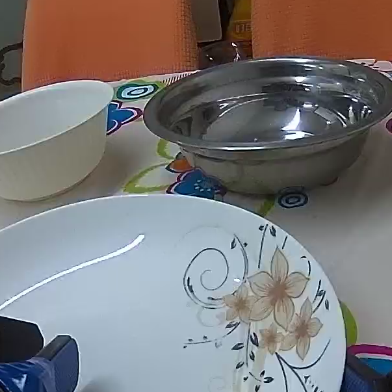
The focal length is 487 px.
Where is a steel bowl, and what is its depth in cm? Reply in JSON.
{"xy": [268, 121], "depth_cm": 29.7}
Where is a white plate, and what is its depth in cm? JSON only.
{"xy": [122, 296], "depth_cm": 18.4}
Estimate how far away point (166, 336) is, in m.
0.166
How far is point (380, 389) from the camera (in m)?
0.097
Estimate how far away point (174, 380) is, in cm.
15.3
